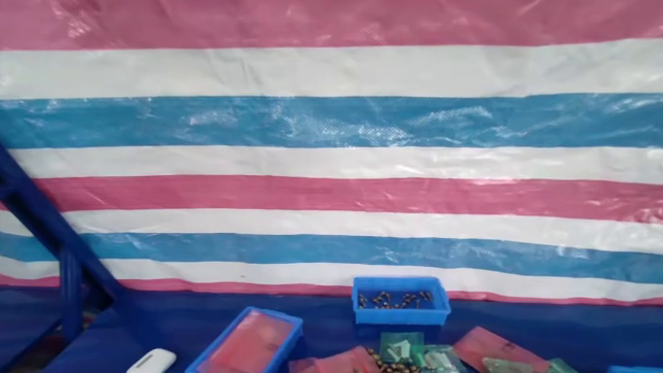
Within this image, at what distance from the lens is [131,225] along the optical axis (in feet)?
1.728

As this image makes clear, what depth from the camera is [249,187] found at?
1.627 feet

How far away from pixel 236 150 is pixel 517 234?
44.3cm

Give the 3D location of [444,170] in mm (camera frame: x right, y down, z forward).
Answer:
(153, -26, 454)

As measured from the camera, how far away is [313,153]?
1.489 feet

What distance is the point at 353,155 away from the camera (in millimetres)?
451

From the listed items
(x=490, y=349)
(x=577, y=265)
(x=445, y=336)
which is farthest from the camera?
(x=445, y=336)

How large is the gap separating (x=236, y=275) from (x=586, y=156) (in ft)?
1.896

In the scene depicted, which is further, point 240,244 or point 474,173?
point 240,244

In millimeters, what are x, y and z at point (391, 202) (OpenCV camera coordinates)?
(89, 33, 484)

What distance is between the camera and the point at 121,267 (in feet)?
1.869

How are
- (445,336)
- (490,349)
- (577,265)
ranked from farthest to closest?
1. (445,336)
2. (577,265)
3. (490,349)

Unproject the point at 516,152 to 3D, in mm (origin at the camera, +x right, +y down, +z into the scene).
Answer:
(239, -55, 441)

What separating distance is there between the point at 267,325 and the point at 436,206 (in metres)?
0.342

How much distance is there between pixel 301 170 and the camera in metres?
0.469

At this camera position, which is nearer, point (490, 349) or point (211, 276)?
point (490, 349)

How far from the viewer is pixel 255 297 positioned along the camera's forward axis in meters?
0.582

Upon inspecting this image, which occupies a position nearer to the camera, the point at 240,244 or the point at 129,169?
the point at 129,169

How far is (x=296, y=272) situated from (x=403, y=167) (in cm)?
29.1

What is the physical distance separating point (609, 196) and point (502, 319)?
30.7 cm

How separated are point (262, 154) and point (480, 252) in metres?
0.392

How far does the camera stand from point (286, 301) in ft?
1.883

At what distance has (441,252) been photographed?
1.710 ft
